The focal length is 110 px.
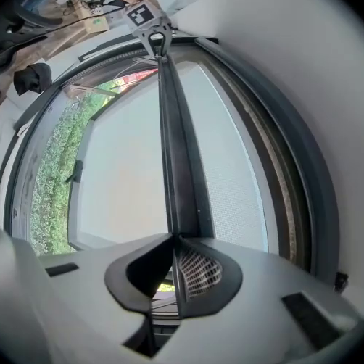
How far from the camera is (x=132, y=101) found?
0.46m

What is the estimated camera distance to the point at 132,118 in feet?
1.36

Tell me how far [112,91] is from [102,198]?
595 millimetres

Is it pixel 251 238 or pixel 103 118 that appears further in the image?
pixel 103 118

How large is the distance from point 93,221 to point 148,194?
0.973 feet

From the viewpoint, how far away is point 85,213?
39.1 cm

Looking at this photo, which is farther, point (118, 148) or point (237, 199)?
point (118, 148)

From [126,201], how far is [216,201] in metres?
0.26

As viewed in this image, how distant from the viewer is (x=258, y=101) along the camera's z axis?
14.0 centimetres

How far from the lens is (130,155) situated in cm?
36.2

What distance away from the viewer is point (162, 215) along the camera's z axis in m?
0.27

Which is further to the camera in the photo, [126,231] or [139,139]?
[139,139]

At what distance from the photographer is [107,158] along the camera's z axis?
0.41 metres

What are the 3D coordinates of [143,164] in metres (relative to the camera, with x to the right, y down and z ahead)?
(-0.120, -0.054, 0.331)

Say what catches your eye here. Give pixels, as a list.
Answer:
- screen bar [177, 156]

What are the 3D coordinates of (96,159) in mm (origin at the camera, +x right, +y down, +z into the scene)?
(-414, -107, 442)

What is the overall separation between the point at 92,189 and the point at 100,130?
36.1 cm

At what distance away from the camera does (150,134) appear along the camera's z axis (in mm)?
358
